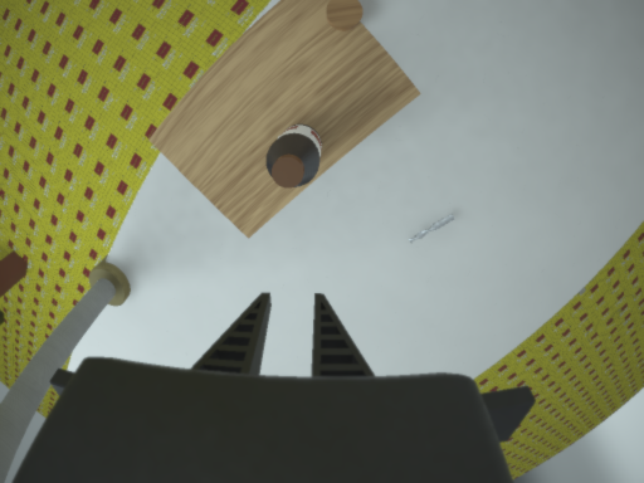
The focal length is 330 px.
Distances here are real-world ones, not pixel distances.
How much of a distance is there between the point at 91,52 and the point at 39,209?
3.217 feet

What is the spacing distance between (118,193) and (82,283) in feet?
2.437

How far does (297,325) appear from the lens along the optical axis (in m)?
0.584

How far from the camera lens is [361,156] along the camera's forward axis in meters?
0.449

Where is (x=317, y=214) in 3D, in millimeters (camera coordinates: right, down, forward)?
(-6, -40, 489)

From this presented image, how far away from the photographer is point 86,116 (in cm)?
125.4

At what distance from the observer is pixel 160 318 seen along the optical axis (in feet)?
1.933

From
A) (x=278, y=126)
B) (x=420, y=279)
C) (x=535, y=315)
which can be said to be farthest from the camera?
(x=535, y=315)

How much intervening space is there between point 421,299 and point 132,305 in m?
0.549

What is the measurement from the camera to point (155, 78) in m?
1.199

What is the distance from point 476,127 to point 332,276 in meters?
0.319

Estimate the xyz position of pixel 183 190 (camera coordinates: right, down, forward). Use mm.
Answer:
(-212, -78, 474)

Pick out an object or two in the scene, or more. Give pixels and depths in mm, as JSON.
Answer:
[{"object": "bottle", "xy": [298, 149], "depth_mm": 321}, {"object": "cylinder", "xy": [344, 14], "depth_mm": 341}]

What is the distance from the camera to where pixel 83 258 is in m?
1.609

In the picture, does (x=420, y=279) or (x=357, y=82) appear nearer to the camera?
(x=357, y=82)

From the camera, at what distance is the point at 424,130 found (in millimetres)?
430

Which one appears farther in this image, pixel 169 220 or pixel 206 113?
pixel 169 220

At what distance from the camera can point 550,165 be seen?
44.1cm
